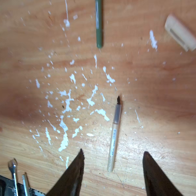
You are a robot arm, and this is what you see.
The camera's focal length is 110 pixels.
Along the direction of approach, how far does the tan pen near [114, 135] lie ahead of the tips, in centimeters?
7.7 cm

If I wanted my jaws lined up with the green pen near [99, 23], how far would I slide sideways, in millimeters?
left 23 mm

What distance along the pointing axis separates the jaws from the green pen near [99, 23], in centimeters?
16.3 cm

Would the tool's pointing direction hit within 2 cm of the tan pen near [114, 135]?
no

